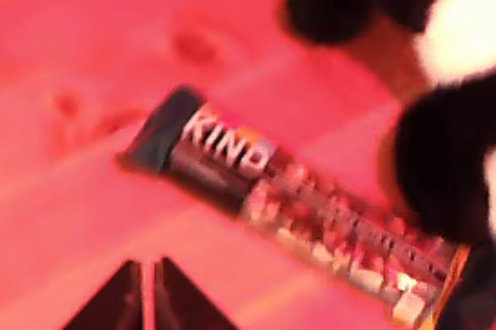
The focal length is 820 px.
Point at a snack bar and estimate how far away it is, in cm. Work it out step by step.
Position in the image: (317, 218)
Edges: (155, 111), (492, 326)
Apparent size = √((492 - 155)² + (326 - 111)²) = 400 px
Real size ≈ 15.9 cm
Depth = focal length × real size / apparent size = 820 × 15.9 / 400 = 32.6 cm
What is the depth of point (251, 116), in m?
0.378
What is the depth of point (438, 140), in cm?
34.3
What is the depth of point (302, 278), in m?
0.335
